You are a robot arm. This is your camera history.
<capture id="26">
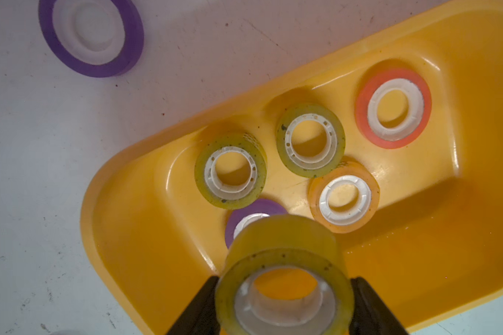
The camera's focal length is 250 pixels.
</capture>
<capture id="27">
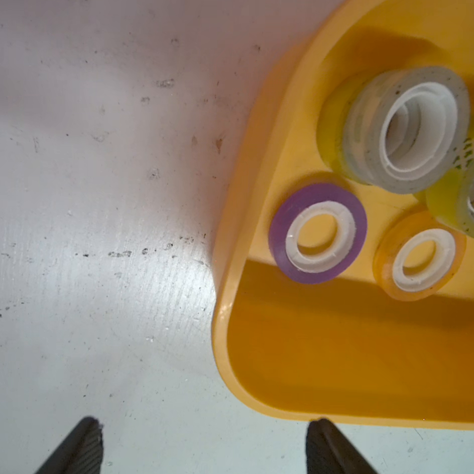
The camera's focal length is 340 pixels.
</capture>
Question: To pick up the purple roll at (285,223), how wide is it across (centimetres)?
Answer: About 5.3 cm

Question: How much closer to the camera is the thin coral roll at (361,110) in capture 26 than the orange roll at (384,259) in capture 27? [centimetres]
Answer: 2.8 cm

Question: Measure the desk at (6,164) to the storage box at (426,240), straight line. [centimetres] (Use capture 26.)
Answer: About 30.7 cm

